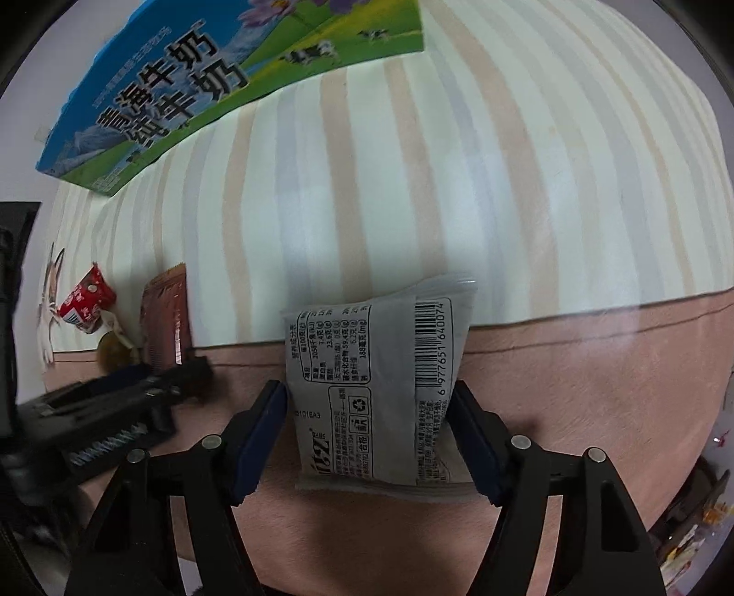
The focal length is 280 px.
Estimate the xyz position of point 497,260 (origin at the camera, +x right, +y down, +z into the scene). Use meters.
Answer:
(0.041, -0.015, 0.081)

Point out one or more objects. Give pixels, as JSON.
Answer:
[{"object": "grey snack packet", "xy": [376, 390]}]

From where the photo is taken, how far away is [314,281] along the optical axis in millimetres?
95

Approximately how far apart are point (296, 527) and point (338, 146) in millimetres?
158

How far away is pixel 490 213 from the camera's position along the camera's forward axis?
7.9 cm

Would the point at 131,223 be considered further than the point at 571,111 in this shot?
Yes

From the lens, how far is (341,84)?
3.55 inches

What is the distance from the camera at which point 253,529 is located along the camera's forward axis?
0.334 ft

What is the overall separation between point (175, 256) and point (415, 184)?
10.8cm

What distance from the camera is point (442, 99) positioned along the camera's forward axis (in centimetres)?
8.0

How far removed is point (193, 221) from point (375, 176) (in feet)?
0.270

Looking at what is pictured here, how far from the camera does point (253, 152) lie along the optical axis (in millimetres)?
99

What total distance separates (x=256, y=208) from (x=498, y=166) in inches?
3.45

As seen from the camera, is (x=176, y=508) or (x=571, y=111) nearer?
(x=571, y=111)

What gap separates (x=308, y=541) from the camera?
0.313 ft

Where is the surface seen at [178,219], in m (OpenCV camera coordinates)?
(-0.089, -0.042, 0.108)

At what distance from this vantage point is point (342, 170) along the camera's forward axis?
8.9 cm
